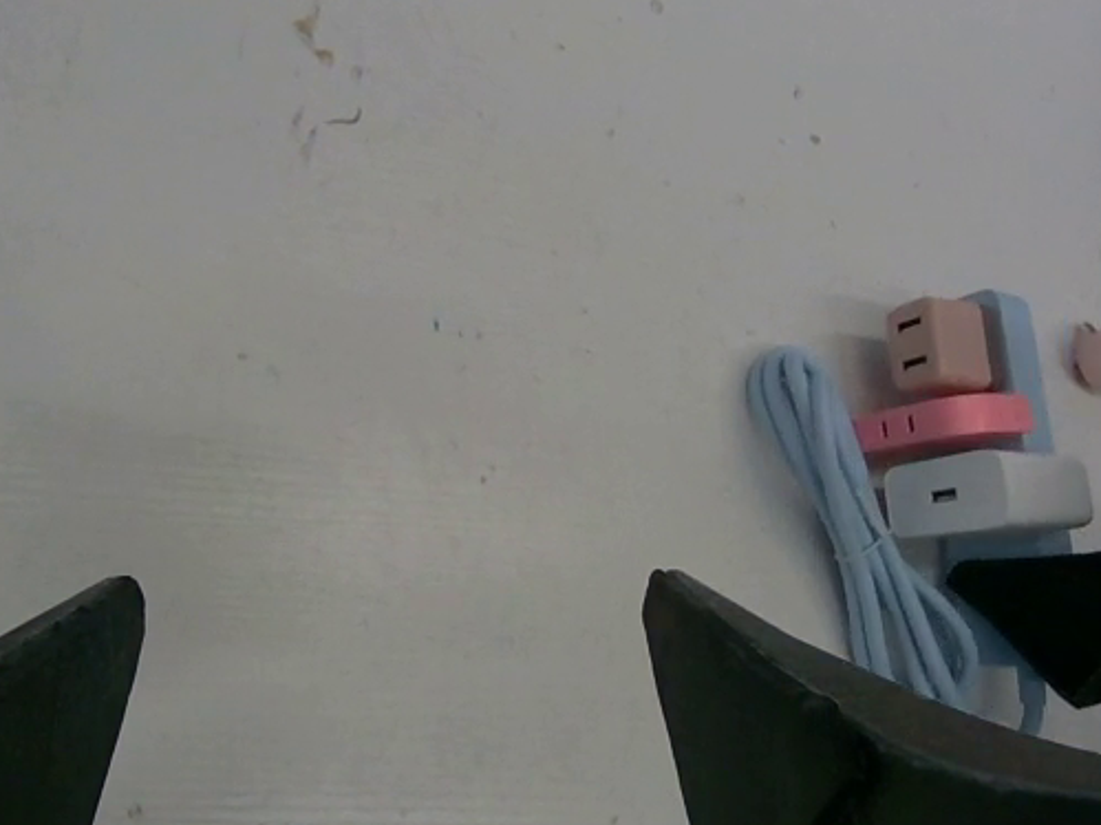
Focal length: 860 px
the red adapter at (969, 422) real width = 23 millimeters
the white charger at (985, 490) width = 33 millimeters
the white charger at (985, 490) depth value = 344 millimeters
